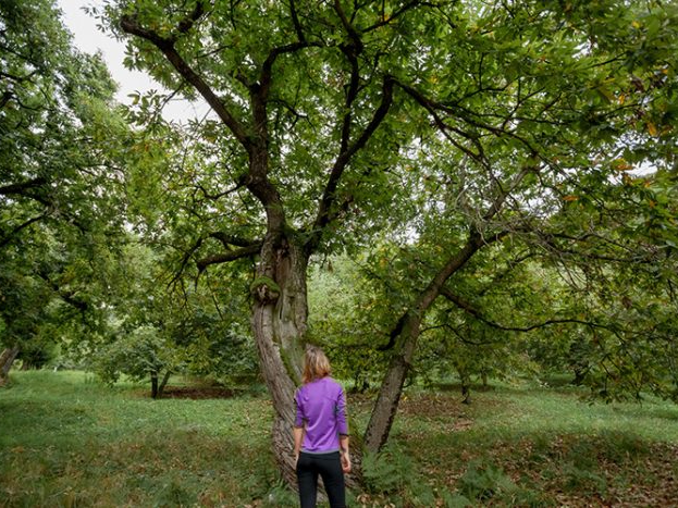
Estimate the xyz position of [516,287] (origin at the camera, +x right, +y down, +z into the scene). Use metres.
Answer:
(3.74, 0.71, 8.93)

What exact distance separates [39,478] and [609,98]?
29.9 ft

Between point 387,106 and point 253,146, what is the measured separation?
2446mm

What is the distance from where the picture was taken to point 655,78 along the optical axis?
3741 mm

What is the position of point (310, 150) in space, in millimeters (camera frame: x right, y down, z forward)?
(-591, -2145, 8720)

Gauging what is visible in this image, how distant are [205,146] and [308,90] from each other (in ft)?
7.94

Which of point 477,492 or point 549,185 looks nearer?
point 549,185

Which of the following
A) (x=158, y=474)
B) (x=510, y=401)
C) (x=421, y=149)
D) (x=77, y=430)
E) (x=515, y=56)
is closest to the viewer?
(x=515, y=56)

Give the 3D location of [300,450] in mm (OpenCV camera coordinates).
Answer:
(-392, 2021, 4308)

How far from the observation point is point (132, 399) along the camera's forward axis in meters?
20.1

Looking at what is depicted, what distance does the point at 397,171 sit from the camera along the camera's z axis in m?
9.70

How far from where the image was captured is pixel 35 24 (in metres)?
10.1

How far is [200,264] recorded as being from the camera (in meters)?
7.69

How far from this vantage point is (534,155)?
4.61m

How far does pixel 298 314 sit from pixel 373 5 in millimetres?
4598

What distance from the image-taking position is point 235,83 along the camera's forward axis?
7658 millimetres

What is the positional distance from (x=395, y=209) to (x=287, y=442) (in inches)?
177

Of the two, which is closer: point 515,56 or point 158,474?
point 515,56

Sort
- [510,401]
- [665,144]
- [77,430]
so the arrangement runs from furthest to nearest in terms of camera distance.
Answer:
1. [510,401]
2. [77,430]
3. [665,144]

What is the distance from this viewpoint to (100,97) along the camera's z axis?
13.1m

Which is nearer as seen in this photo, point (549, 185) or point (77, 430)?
point (549, 185)

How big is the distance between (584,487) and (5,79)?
15.6 meters

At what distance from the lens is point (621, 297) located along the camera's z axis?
698cm
